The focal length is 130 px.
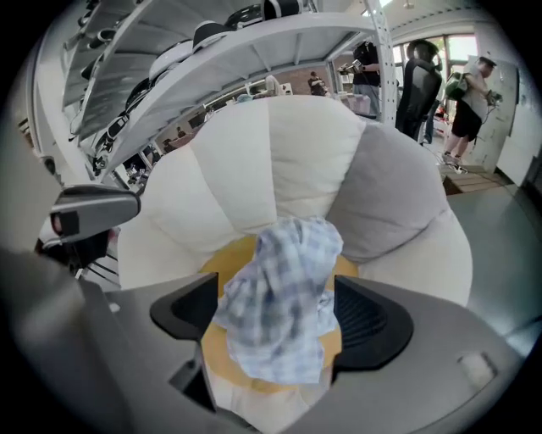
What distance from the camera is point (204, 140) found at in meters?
0.292

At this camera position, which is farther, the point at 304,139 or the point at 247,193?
the point at 247,193

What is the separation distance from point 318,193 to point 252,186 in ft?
0.528

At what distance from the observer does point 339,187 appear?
0.896ft

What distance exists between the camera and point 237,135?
27.9 cm

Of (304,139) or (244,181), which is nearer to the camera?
(304,139)

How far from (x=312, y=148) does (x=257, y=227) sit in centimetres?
24.4

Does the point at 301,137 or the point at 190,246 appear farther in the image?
the point at 190,246

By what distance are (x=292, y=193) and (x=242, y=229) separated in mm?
175

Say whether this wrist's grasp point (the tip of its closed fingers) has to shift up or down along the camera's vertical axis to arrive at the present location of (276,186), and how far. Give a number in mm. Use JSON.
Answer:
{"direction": "up", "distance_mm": 121}

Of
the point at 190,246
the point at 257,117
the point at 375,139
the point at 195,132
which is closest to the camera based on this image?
the point at 375,139

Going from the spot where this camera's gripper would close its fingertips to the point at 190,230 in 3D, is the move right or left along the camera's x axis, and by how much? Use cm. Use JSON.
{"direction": "left", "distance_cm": 22.0}

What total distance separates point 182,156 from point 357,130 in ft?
1.491

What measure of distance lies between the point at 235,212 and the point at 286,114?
0.281 meters

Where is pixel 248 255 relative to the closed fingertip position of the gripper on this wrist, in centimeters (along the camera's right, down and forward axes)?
(-5.4, 4.9, 20.2)

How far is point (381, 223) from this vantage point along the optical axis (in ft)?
0.684

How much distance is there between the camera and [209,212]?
332mm

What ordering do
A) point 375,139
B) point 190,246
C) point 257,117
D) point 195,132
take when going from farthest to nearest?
1. point 195,132
2. point 190,246
3. point 257,117
4. point 375,139

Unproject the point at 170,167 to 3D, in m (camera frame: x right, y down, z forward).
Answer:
(-0.287, -0.132, 0.291)

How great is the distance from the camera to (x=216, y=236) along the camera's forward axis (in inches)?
13.53

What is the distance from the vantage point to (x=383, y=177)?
203mm

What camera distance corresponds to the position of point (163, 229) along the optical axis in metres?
0.292

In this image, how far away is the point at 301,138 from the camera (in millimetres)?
257

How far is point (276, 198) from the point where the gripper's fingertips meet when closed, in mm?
238

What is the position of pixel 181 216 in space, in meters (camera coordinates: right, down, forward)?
(-0.247, 0.005, 0.304)

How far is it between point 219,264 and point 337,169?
36.9cm

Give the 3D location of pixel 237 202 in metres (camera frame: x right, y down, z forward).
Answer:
(-0.094, -0.033, 0.331)
